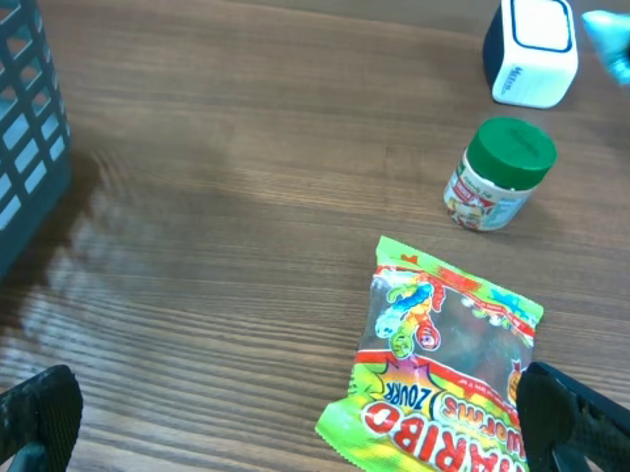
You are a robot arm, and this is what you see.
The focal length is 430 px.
The spot at pixel <273, 96> sits 49.0 cm from the camera.
The spot at pixel <500, 384> sits 28.6 cm from the camera.
The spot at pixel <246, 248> sits 35.9 cm from the camera.
The spot at pixel <298, 287> sits 34.2 cm from the camera.
The spot at pixel <415, 365> sits 27.5 cm from the camera.
